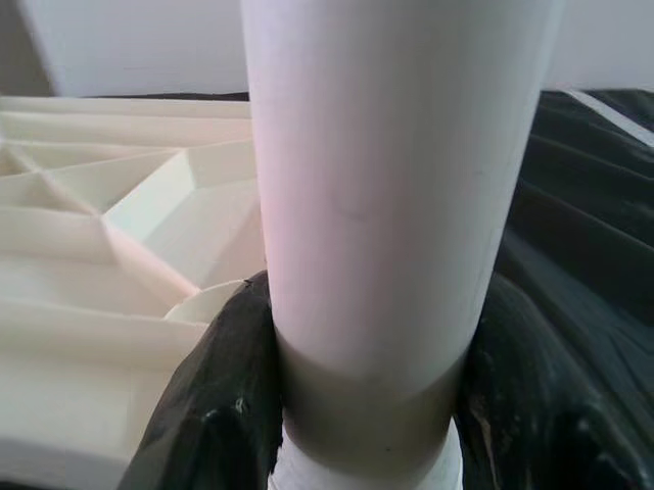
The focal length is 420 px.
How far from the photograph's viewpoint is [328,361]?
0.063 m

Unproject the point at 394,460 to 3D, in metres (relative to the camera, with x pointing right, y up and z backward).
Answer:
(0.012, -0.039, -0.073)

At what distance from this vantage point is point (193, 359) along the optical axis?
6.5 centimetres

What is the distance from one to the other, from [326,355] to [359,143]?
32 mm

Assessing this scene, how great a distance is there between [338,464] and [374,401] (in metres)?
0.019

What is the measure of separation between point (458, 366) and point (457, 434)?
2.1cm

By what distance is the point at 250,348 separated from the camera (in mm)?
63

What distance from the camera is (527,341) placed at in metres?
0.062

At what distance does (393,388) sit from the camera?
64 mm

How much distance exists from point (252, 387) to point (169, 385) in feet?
0.048

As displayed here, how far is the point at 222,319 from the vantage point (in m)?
0.070

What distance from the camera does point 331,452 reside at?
2.92 inches

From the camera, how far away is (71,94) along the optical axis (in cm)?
57.7

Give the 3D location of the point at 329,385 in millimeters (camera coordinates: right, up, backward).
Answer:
(1, -23, -66)

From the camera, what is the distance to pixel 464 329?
0.205ft

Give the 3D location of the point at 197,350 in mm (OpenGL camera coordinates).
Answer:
(-21, -18, -67)

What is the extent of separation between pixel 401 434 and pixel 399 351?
0.019 m
